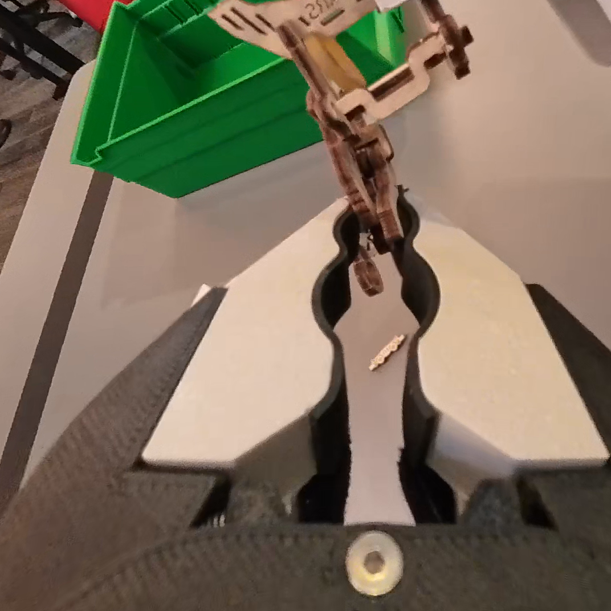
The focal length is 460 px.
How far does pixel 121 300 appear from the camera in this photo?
1.652 ft

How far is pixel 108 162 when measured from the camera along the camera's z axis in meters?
0.43

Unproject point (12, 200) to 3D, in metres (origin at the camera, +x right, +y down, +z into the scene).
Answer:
(-1.395, -0.552, 2.467)

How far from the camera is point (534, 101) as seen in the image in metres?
0.29

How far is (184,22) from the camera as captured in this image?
497 millimetres

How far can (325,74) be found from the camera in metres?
0.11

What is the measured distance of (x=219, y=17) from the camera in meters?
0.10

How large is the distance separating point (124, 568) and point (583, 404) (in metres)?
0.06

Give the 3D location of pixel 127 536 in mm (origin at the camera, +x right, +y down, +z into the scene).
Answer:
(-20, 26, 64)

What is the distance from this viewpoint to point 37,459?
504 mm

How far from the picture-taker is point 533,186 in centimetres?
27.6

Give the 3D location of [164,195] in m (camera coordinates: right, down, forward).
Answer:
(-0.138, -0.120, 0.490)

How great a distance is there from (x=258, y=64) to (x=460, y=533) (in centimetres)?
52.8

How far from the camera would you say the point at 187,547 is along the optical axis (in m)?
0.06
